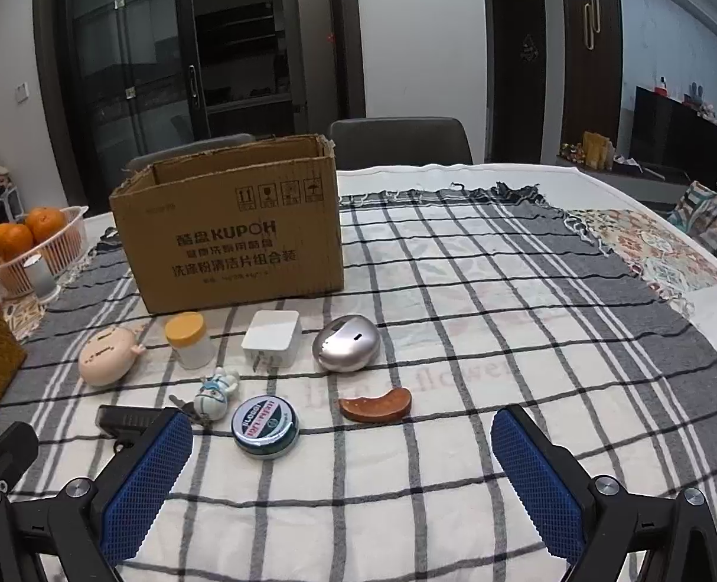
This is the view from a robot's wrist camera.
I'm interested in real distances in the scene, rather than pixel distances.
Between pixel (98,321) and pixel (362,11), the distance is 152 cm.
Relative to the camera, pixel (174,524) sits at a depth of 18 cm.
Measured point to point, pixel (174,524) and pixel (573,150) are 300 cm apart.
